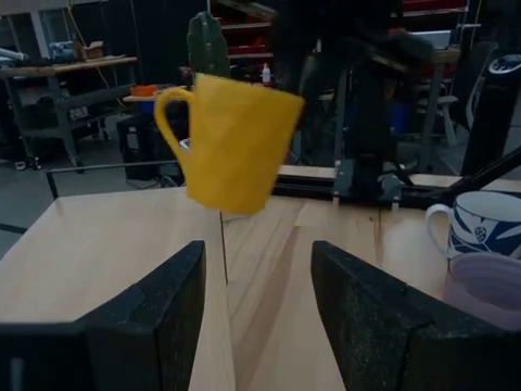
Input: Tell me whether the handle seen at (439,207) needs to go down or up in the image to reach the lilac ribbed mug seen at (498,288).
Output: down
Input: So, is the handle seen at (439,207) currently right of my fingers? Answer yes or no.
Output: yes
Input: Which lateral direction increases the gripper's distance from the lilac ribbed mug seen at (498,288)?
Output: left
